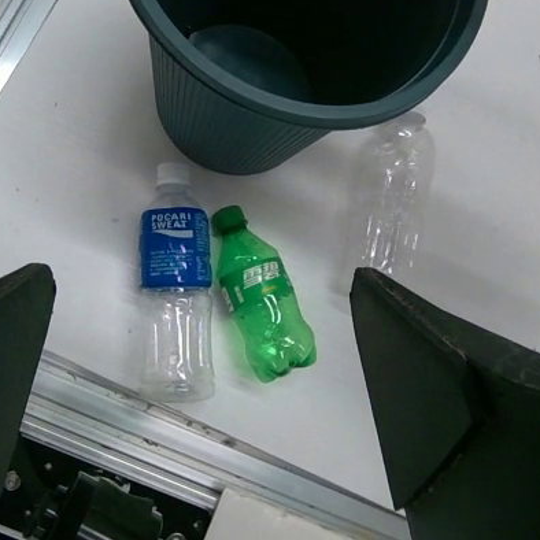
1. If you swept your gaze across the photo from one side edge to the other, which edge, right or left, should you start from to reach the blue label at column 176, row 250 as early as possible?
Left
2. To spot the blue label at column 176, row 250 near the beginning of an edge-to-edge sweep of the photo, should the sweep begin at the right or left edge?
Left
